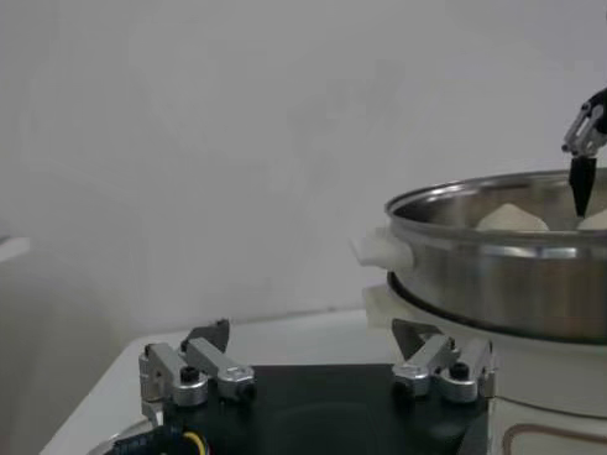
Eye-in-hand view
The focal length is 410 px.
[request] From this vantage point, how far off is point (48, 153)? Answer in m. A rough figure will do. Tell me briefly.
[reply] It's roughly 0.66 m from the lens.
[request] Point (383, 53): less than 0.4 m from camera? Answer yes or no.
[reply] No.
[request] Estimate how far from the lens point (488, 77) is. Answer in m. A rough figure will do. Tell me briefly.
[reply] Estimated at 0.64 m.
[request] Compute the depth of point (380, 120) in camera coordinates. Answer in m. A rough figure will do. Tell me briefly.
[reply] 0.65 m from the camera.
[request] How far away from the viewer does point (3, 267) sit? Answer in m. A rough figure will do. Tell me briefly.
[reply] Point (3, 267) sits about 0.70 m away.
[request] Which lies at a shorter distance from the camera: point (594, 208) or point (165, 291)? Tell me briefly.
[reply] Point (594, 208) is nearer the lens.
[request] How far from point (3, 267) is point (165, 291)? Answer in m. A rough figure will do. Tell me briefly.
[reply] It's about 0.29 m.
